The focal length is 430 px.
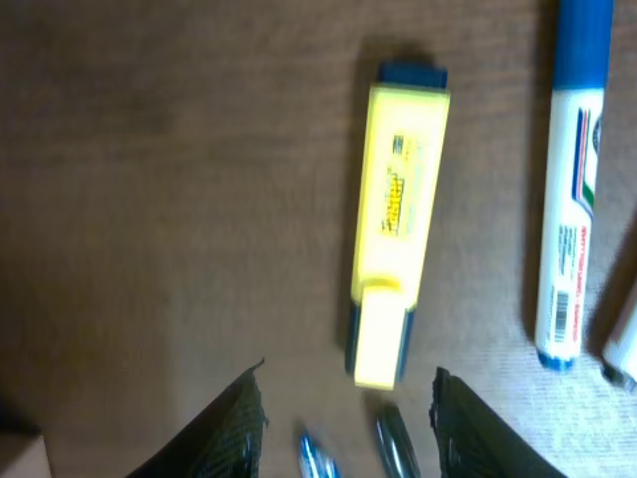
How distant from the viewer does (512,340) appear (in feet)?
0.56

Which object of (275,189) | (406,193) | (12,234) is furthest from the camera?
(12,234)

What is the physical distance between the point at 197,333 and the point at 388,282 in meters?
0.09

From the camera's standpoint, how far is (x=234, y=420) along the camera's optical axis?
0.07m

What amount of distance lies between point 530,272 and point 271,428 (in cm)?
13.4

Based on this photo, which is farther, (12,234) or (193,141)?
(12,234)

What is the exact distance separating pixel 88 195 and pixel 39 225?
27mm

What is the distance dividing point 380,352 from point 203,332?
0.08 m

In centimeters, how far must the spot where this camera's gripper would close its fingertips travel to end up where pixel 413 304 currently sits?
7.2

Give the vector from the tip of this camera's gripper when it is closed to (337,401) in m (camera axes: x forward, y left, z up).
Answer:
(0.097, -0.002, -0.038)

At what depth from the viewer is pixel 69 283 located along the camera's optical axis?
192mm

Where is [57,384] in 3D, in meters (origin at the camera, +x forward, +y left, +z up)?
(0.211, 0.122, -0.068)

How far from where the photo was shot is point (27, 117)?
6.70 inches

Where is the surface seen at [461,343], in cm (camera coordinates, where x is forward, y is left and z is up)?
(17.4, -5.9, -4.3)

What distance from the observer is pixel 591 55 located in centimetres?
12.1

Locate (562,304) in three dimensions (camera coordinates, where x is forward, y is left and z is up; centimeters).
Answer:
(14.7, -8.7, -2.3)

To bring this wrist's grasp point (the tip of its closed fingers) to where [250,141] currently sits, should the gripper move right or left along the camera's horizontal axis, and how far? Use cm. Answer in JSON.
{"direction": "left", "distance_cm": 3.2}

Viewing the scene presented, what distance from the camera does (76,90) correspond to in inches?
6.46

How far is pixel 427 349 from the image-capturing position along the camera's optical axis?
0.581ft

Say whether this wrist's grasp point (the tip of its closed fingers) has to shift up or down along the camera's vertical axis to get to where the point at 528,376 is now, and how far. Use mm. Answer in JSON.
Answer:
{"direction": "down", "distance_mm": 23}

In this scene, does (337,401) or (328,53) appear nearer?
(328,53)

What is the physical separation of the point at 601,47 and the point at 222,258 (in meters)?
0.15

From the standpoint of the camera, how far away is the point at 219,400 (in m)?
0.08

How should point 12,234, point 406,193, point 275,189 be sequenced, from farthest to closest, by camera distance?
point 12,234 > point 275,189 > point 406,193

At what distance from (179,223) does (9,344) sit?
0.11 meters

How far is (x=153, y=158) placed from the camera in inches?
6.62

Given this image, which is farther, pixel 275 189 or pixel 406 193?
pixel 275 189
